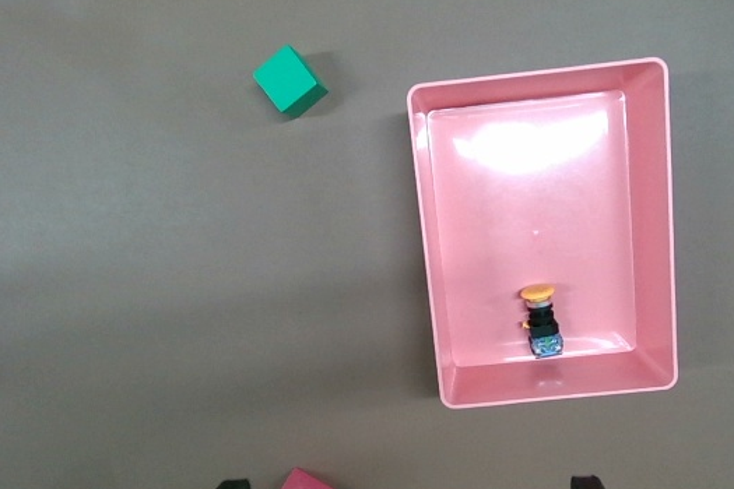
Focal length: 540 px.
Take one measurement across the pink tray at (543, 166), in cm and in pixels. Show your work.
Actual span ~ 32.3 cm
Edge pixels: (536, 71), (568, 396)
Span in the image = sqrt((568 - 536)**2 + (396 - 71)**2) = 327 px
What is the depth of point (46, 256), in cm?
63.8
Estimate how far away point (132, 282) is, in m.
0.64
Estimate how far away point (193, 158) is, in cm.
61.1
